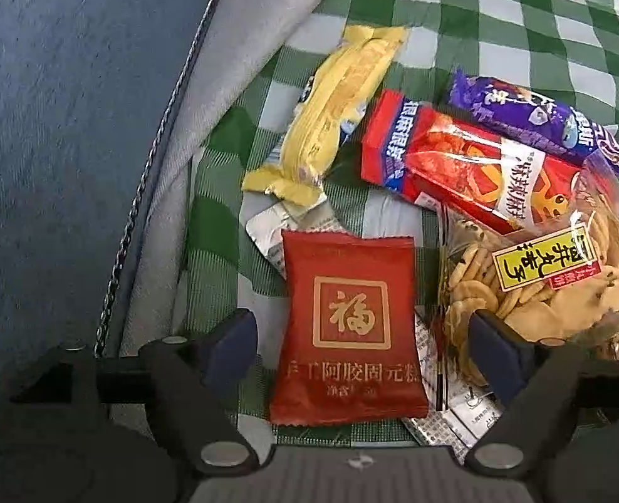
Question: Find the cracker bag. Give the pixel, then the depth in centimetres.
Answer: (x=540, y=283), 14.9 centimetres

Question: What depth would a depth sensor at the camera report for the yellow bar?
Answer: 21.5 centimetres.

Question: the depth at the point at (x=548, y=143)?
Answer: 20.9 centimetres.

Question: Does this frame include the red pack? Write 1 for yes and 0 for no.
Answer: 1

